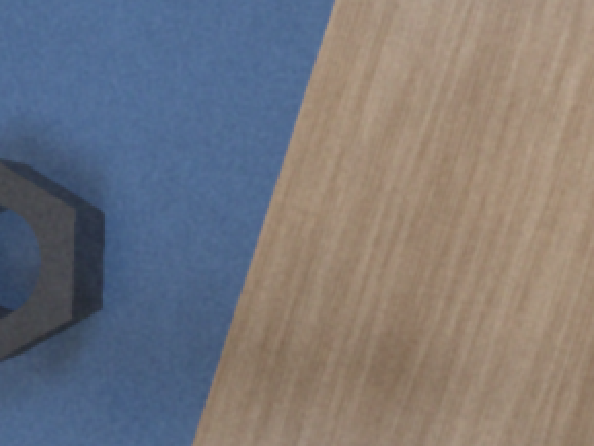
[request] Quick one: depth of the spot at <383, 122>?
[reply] That's 6.5 inches.
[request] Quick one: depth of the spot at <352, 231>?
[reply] The spot at <352, 231> sits about 6.5 inches away.
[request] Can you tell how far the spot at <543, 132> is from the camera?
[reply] Maybe 6.4 inches.
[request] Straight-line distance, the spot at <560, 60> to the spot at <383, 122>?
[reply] About 1.6 inches.
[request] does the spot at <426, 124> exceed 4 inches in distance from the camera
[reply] Yes.
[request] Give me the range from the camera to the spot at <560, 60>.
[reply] The spot at <560, 60> sits about 6.4 inches away.
